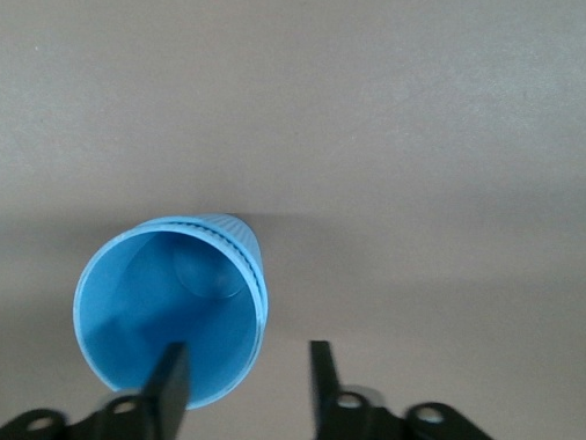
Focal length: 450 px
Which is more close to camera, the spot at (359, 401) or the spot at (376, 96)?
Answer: The spot at (359, 401).
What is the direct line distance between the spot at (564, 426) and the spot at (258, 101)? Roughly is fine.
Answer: 32 centimetres.
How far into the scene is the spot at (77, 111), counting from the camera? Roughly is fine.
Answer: 30 centimetres.
